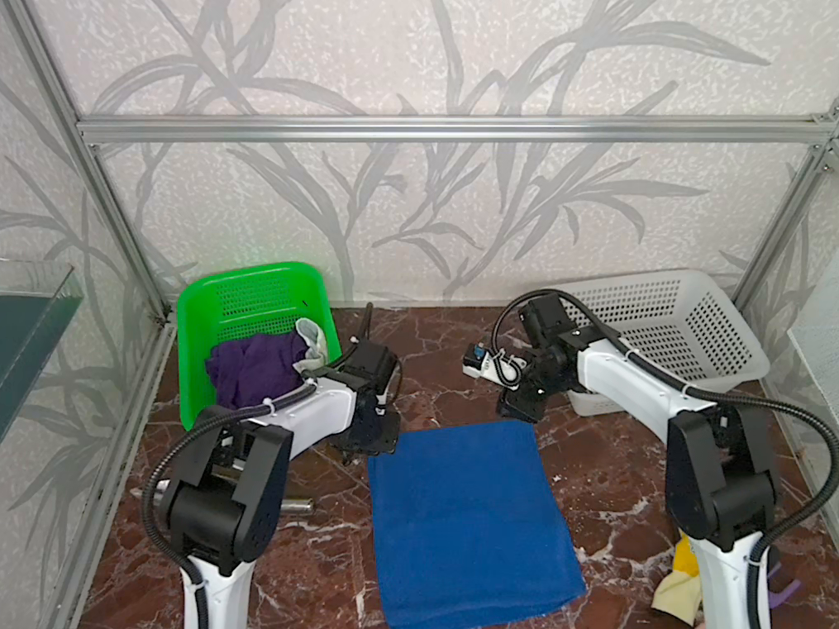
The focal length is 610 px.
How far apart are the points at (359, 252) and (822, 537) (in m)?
0.92
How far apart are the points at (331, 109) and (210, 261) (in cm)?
41.5
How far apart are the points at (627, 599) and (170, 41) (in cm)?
103.6
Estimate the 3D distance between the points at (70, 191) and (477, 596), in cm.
90.0
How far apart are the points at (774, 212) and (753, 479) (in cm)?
73.2
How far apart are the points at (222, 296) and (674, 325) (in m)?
0.89
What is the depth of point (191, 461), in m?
0.56
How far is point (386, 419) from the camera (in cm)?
94.3
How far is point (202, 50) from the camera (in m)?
0.89
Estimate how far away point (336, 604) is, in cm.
86.5
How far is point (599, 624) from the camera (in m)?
0.85
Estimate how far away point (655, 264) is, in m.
1.23
